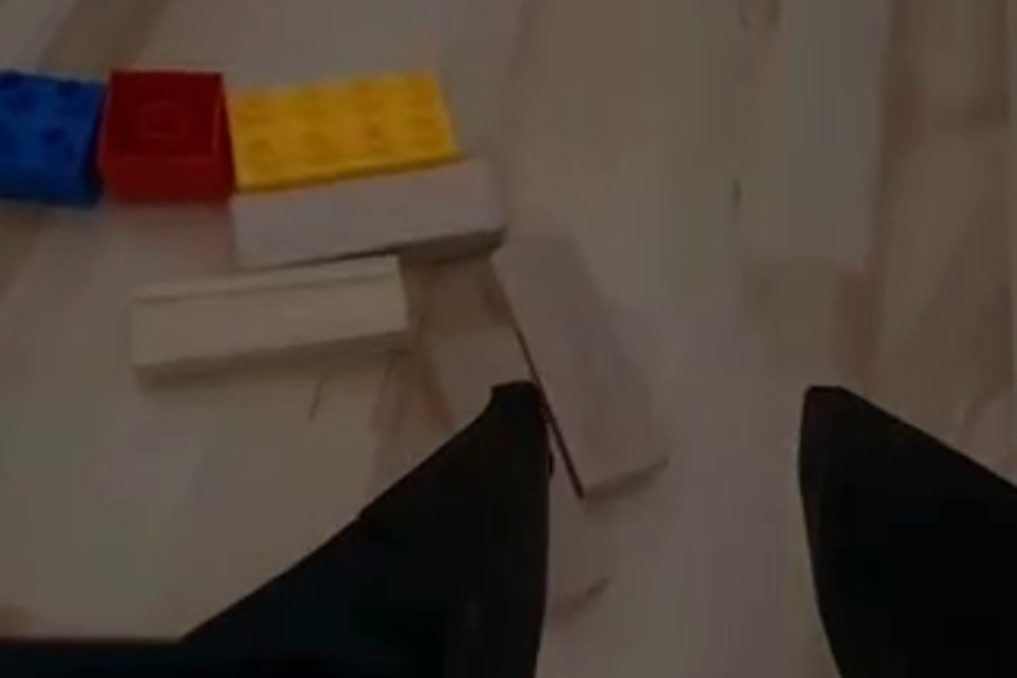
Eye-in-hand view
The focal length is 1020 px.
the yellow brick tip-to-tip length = 6.2cm
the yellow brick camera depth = 29.8cm
